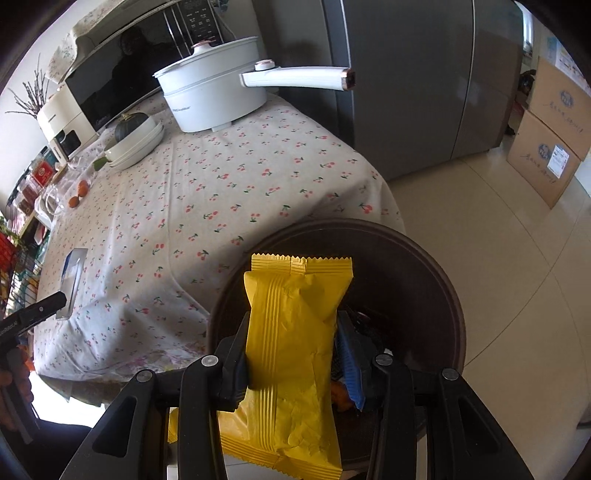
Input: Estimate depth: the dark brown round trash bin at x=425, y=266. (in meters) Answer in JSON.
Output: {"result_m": 0.212}
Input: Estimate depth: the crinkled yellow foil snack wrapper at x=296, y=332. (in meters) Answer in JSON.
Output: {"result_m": 0.090}
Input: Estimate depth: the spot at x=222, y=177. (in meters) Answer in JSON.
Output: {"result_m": 0.290}
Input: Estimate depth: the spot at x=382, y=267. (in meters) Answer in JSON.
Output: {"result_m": 0.271}
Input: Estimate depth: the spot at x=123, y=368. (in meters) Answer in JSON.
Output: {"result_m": 0.298}
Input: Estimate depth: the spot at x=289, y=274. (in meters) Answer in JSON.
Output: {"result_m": 0.110}
